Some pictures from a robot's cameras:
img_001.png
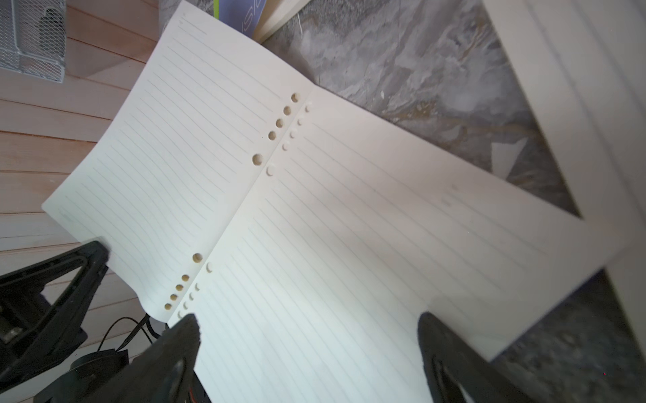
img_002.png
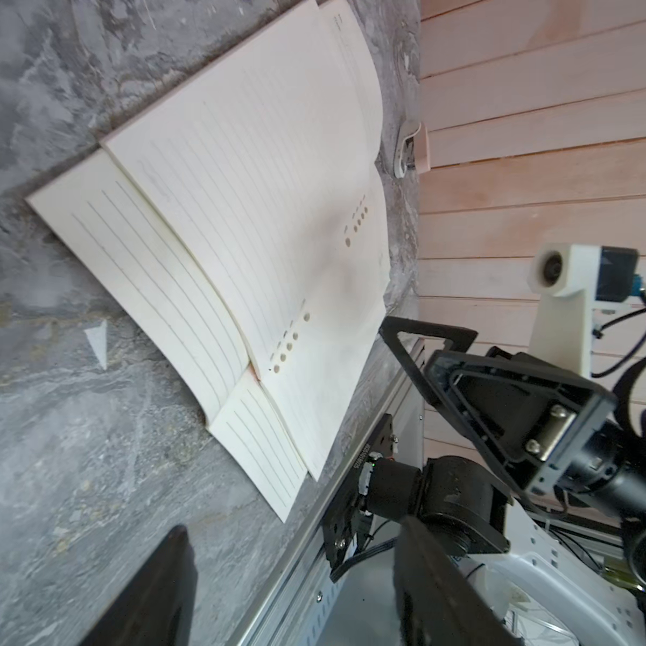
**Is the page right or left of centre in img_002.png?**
left

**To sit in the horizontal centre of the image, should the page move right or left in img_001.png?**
right

